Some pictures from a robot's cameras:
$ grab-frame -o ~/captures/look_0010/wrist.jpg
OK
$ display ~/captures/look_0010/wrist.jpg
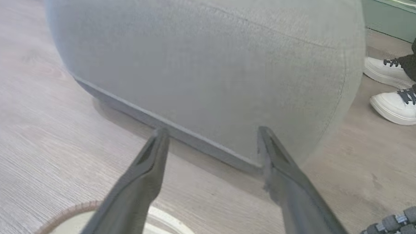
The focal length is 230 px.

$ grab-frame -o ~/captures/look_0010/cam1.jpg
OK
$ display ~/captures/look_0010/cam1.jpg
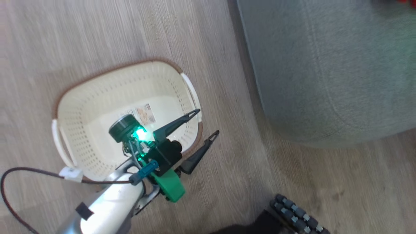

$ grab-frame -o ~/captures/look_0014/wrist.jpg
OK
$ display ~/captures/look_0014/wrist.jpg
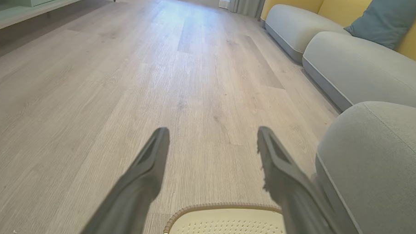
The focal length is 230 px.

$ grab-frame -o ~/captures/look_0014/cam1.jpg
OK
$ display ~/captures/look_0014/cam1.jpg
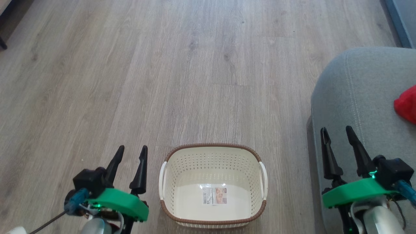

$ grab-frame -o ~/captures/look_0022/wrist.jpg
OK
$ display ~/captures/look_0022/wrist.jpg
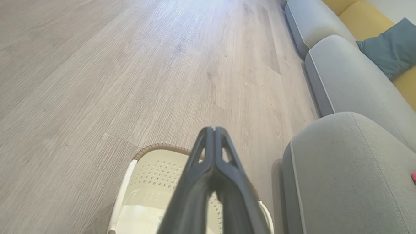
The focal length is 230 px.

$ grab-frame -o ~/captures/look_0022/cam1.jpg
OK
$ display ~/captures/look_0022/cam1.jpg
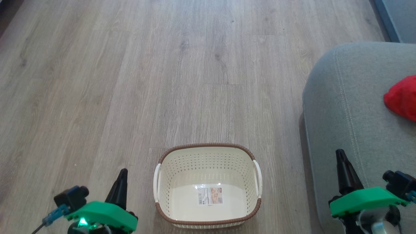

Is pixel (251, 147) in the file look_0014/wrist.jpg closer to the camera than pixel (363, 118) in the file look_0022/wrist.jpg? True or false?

false

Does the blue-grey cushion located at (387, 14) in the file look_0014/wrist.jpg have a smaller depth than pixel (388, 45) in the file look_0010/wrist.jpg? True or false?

false

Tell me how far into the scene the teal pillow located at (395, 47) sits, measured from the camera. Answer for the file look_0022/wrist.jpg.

153.8 cm

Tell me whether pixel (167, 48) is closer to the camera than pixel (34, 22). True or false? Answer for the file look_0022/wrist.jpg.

false

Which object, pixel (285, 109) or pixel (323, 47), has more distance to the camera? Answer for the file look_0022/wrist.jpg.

pixel (323, 47)

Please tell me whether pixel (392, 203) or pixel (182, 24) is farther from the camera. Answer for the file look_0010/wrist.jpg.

pixel (392, 203)

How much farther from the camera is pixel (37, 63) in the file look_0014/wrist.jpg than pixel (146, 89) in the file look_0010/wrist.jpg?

66.1 cm

